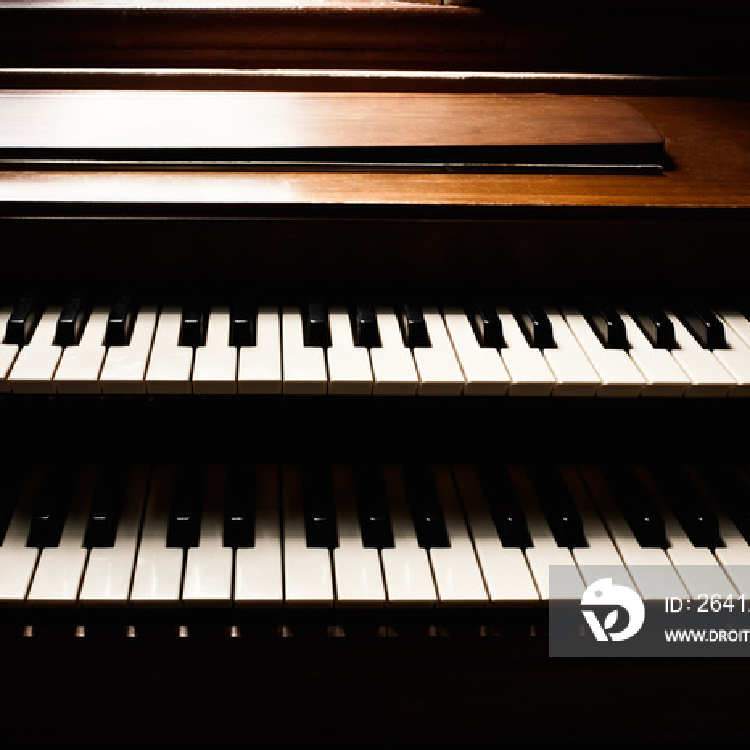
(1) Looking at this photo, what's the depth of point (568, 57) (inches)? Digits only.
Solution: 24.3
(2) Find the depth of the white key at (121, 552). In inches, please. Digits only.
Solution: 17.8
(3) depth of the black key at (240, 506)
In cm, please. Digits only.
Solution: 47.1
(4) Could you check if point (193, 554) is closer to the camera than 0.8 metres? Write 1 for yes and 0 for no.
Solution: 1
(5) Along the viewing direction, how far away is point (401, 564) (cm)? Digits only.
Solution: 44.8
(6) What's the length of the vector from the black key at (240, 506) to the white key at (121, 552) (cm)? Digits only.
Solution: 6.3
